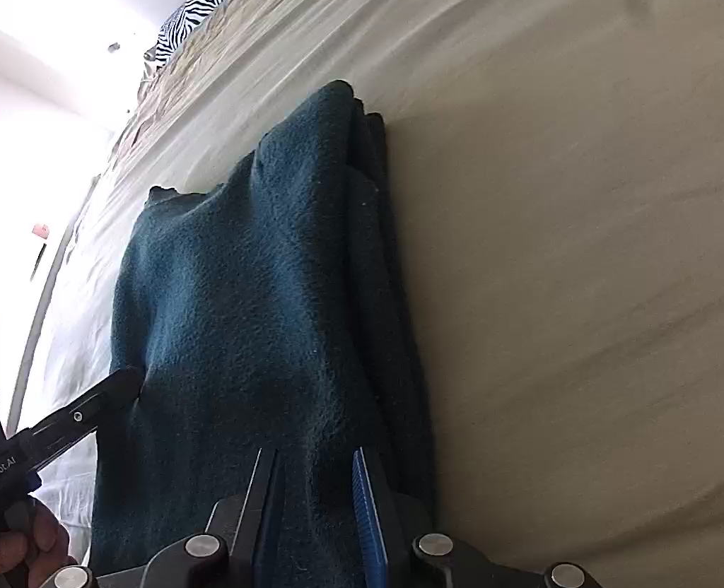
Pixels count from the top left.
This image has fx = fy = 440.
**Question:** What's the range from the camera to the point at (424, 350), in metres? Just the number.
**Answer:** 0.159

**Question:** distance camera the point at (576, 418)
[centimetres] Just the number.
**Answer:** 11.4

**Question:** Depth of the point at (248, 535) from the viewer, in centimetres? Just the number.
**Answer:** 7.4

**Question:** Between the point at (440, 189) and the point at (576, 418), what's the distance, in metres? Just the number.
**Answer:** 0.114

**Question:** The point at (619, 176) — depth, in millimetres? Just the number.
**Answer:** 136

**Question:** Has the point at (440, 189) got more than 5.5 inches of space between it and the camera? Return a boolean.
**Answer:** true

